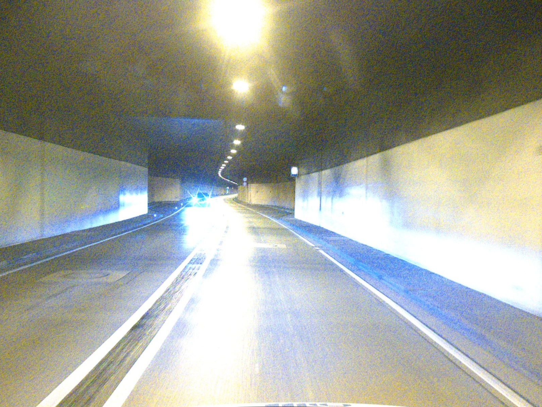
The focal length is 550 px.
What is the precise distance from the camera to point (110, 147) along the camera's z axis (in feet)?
78.0

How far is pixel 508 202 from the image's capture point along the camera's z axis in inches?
307

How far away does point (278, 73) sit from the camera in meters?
15.9

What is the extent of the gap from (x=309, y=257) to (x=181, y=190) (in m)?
67.1

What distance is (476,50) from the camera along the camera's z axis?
354 inches

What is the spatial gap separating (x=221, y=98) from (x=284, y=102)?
2689mm

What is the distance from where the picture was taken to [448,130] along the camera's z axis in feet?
33.5

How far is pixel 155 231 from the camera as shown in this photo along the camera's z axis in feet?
70.2

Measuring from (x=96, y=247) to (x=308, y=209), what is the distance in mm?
17494

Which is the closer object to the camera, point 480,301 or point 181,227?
point 480,301

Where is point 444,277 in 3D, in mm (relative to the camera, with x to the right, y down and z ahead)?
(3066, 1251, 9613)

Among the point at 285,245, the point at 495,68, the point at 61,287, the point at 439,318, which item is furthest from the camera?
the point at 285,245

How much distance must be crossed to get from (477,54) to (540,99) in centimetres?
227

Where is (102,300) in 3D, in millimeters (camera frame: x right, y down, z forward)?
(-2414, 1324, 7893)

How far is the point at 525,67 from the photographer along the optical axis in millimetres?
7395

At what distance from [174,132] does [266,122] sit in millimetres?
8539

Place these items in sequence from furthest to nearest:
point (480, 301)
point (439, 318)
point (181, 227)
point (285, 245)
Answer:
1. point (181, 227)
2. point (285, 245)
3. point (480, 301)
4. point (439, 318)

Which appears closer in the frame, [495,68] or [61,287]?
[495,68]

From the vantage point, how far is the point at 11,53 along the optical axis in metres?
13.6

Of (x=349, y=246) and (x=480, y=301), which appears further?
(x=349, y=246)

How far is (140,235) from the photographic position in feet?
64.3

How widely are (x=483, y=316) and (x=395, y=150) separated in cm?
772

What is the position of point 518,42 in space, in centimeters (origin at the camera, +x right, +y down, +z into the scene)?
(348, -215, 761)
